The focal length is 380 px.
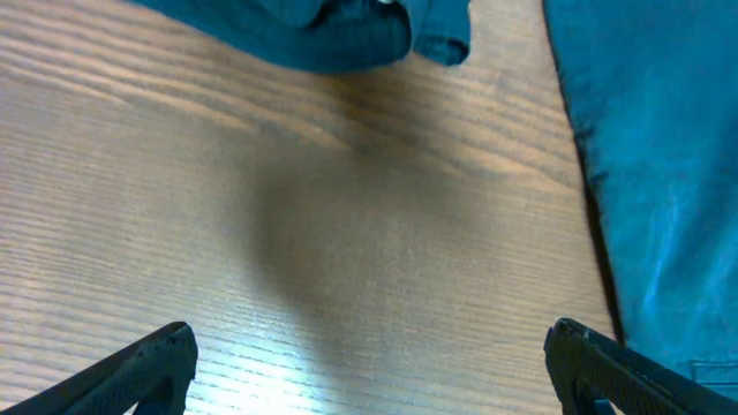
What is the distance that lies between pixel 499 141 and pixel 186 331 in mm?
224

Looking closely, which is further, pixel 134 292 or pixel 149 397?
pixel 134 292

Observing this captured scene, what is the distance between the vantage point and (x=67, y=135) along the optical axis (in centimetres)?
21.5

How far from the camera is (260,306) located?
21.3 centimetres

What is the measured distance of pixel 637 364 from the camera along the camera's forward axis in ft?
0.22

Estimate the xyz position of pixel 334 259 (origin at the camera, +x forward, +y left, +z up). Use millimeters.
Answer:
(224, 22, -31)

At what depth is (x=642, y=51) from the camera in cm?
27.0

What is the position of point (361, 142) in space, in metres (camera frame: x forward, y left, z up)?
(0.240, 0.007, 0.042)

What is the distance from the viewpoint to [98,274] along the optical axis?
0.20 metres

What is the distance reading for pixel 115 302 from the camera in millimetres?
202

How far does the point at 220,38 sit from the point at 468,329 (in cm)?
22.1

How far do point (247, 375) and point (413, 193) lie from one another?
0.469ft

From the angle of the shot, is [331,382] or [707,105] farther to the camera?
[707,105]

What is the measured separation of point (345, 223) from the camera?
22.9 cm

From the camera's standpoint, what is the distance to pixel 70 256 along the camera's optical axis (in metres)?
0.20

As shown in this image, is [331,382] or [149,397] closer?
[149,397]

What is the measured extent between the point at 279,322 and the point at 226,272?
4.1cm

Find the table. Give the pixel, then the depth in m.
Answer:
[345,231], 0.228 m
